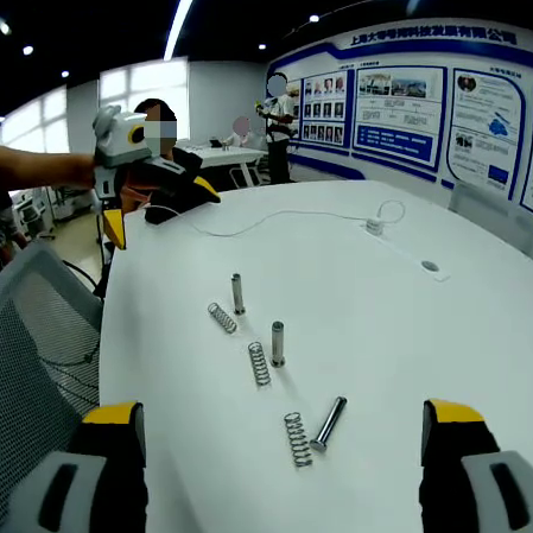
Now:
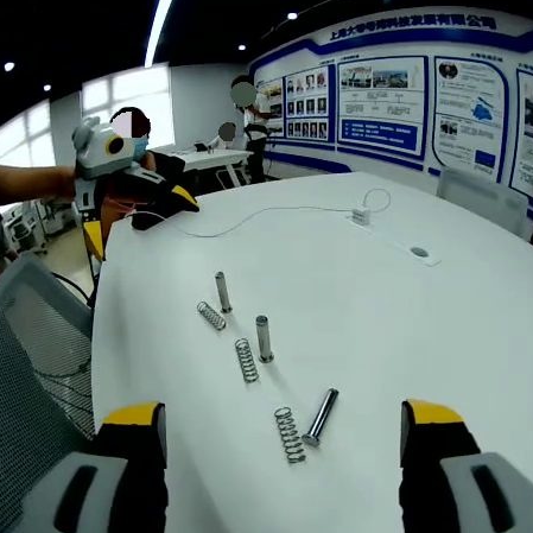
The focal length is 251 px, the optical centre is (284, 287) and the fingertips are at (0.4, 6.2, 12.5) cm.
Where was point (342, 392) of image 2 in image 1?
[349, 400]
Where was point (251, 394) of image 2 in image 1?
[261, 398]
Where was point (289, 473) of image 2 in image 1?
[295, 476]
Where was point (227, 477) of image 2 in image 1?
[234, 478]
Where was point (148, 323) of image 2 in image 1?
[159, 320]
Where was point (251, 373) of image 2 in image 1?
[263, 376]
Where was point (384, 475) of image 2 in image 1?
[386, 482]
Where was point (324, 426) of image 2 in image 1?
[331, 433]
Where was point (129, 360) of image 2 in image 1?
[140, 356]
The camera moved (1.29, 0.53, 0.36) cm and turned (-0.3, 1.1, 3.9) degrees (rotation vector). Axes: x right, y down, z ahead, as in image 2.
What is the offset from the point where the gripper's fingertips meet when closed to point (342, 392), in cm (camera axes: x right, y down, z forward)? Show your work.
In image 1: (349, 400)
Lens distortion: too large to triangulate
Estimated depth ≈ 22.8 cm
Right of the camera ≈ 5.7 cm
Down from the camera ≈ 10.4 cm
Offset = (right, down, depth) - fingertips = (5.7, 10.4, 22.8) - (0.4, 6.2, 12.5) = (5.3, 4.2, 10.3) cm
Is that point where the fingertips would close? no
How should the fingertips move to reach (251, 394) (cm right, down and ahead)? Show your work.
In image 1: (261, 398)
Lens distortion: too large to triangulate
Estimated depth ≈ 23.0 cm
Right of the camera ≈ -3.3 cm
Down from the camera ≈ 10.6 cm
Offset = (right, down, depth) - fingertips = (-3.3, 10.6, 23.0) - (0.4, 6.2, 12.5) = (-3.7, 4.4, 10.5) cm
Is that point where the fingertips would close? no
